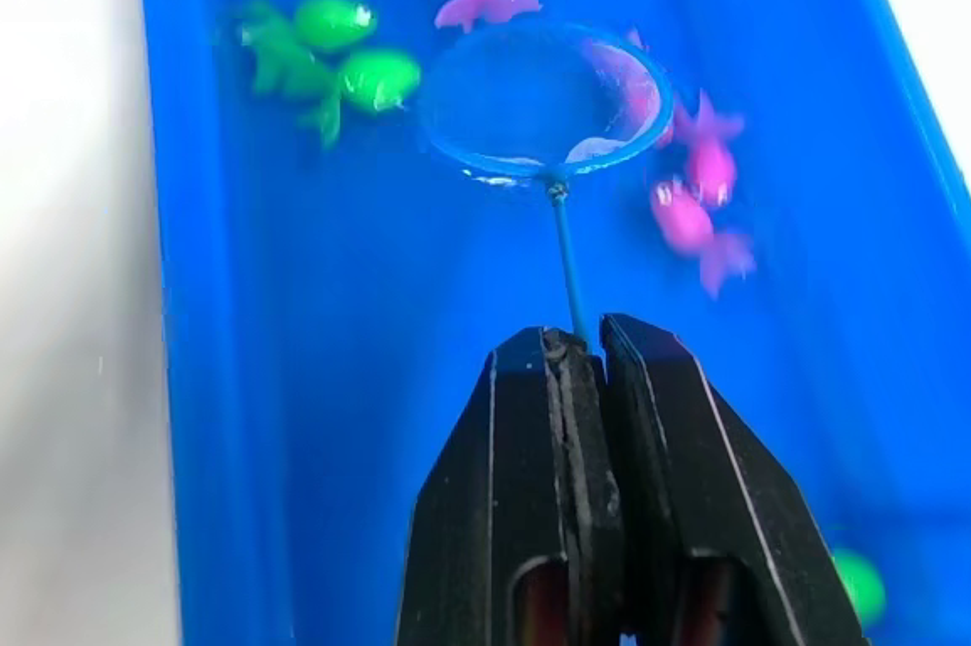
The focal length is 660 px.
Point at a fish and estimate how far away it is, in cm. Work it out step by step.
Position in the image: (694, 221)
Edges: (659, 182), (735, 275)
Apparent size = √((735 - 659)² + (275 - 182)²) = 120 px
Actual size ≈ 3.8 cm
Distance = focal length · actual size / apparent size = 660 · 3.8 / 120 = 20.9 cm
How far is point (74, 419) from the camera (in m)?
0.152
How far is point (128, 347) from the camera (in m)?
0.161
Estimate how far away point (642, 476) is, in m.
0.064
